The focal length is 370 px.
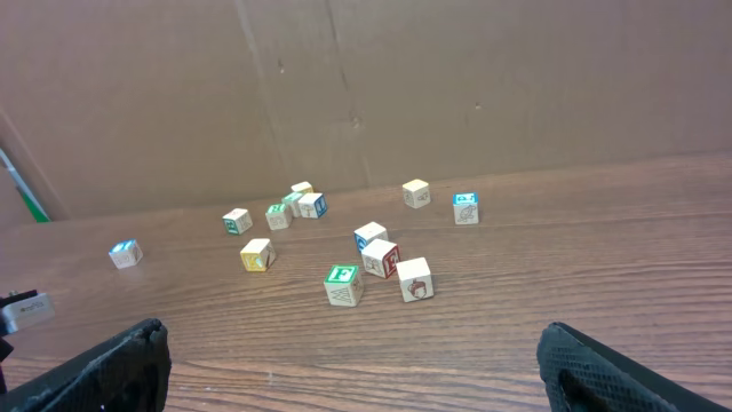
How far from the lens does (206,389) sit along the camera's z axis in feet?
1.071

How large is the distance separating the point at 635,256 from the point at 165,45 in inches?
28.86

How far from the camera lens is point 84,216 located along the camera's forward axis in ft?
2.992

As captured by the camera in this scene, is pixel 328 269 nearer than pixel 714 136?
Yes

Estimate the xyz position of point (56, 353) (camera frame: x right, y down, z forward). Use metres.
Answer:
(-0.346, 0.168, 0.416)

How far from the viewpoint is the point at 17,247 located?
2.463ft

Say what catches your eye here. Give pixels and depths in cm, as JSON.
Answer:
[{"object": "cardboard wall", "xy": [458, 79], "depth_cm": 54.9}]

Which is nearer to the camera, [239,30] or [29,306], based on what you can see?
[29,306]

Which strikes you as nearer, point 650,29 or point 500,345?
point 500,345

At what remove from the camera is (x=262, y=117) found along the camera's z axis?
25.35 inches

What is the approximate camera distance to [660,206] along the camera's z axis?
0.432m

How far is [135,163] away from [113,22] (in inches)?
10.70

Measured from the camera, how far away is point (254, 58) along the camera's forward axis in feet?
1.957

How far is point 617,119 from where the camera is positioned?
0.532 meters

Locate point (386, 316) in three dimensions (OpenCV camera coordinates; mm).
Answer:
(23, 109, 363)

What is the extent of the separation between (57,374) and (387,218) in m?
0.485

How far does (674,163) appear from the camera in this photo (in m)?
0.517

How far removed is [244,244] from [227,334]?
196 mm
